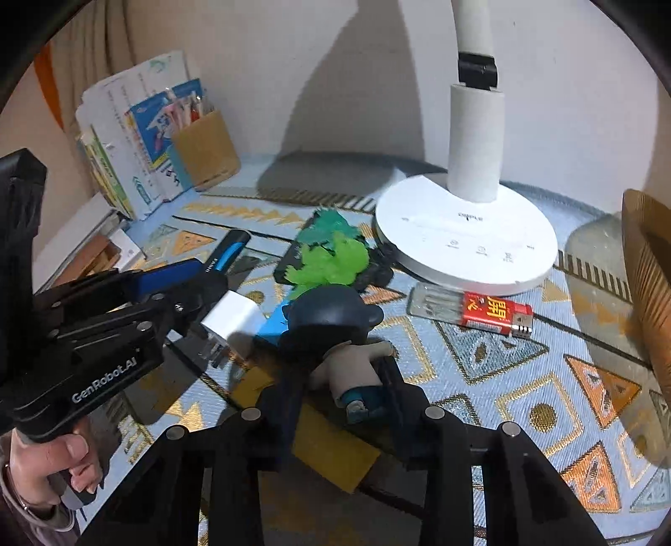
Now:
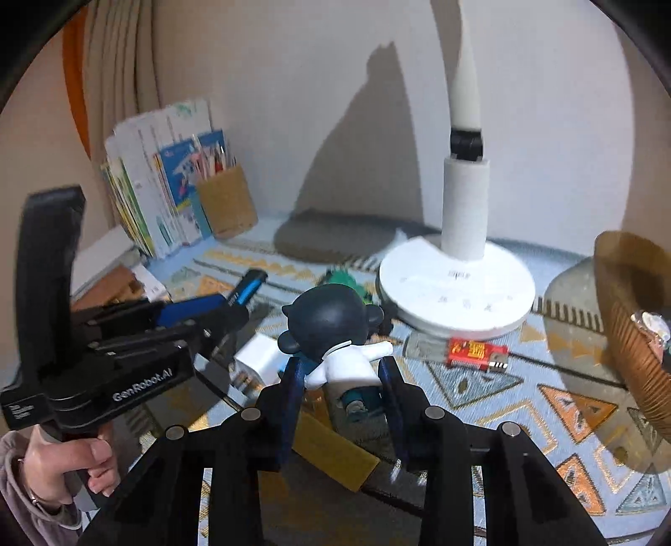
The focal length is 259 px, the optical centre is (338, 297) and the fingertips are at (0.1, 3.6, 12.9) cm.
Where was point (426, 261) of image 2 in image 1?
[431, 201]
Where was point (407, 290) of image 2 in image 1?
[409, 232]
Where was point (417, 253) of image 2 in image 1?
[420, 191]
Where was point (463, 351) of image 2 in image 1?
[481, 309]
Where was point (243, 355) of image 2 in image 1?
[212, 319]
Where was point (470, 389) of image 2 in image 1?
[490, 358]
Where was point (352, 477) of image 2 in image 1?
[348, 478]
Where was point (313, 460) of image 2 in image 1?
[310, 461]
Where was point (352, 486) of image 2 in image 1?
[348, 488]
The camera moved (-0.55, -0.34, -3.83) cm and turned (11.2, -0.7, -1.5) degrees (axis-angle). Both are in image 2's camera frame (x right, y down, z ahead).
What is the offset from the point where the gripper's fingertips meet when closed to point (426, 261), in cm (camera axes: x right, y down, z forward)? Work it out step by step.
Match in image 1: (431, 201)
Lens distortion: small
Without the rotation = (431, 201) rotated by (-11.2, 0.7, 1.5) degrees = (432, 257)
Disparity in x = 432 − 426 = 6 px, too small to triangulate
Depth by eye ≈ 25.1 cm
Right of the camera ≈ 8.9 cm
Down from the camera ≈ -3.6 cm
From the fingertips = (right, down, depth) − fingertips = (8.9, -3.6, 25.1) − (0.1, 3.6, 12.9) = (8.8, -7.2, 12.2) cm
If I closed now, would that point be between the fingertips? no
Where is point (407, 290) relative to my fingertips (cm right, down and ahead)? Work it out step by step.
Match in image 1: (409, 232)
Lens distortion: small
Without the rotation = (409, 232) rotated by (-11.2, 0.7, 1.5) degrees = (411, 286)
Disparity in x = 411 − 407 = 4 px, too small to triangulate
Depth by eye ≈ 22.1 cm
Right of the camera = (x − centre x) × depth ÷ focal length = (407 − 338) × 22.1 ÷ 259 = 5.9 cm
Down from the camera = (y − centre y) × depth ÷ focal length = (290 − 297) × 22.1 ÷ 259 = -0.6 cm
From the fingertips = (right, down, depth) − fingertips = (5.9, -0.6, 22.1) − (0.1, 3.6, 12.9) = (5.8, -4.2, 9.2) cm
If I closed now, would that point be between the fingertips? no
